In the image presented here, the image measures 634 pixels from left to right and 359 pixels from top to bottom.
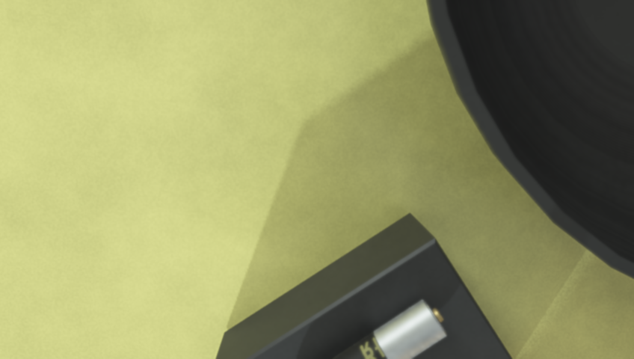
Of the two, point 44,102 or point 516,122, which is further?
point 44,102

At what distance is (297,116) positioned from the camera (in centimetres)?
15.6

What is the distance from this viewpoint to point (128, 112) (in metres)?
0.154

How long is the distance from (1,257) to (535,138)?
165 mm

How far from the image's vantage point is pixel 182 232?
160mm

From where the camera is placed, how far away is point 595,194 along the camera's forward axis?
134mm

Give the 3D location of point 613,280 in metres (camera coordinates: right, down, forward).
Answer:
(0.100, 0.034, 0.168)

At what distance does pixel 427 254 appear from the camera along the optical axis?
0.131m

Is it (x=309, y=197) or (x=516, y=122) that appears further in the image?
(x=309, y=197)

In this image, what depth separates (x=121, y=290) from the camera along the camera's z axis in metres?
0.162

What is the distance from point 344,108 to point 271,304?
2.65 inches

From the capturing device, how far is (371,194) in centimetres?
16.0

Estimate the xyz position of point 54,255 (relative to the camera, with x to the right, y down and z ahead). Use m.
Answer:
(-0.084, 0.024, 0.160)

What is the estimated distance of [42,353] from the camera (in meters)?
0.165

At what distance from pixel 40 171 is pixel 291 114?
80 mm

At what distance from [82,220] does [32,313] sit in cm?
3.6

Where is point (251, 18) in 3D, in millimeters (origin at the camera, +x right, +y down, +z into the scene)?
(-20, -49, 151)

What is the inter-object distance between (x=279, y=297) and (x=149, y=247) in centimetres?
4.5

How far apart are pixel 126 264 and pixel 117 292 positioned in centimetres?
1.0

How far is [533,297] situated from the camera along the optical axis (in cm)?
16.7
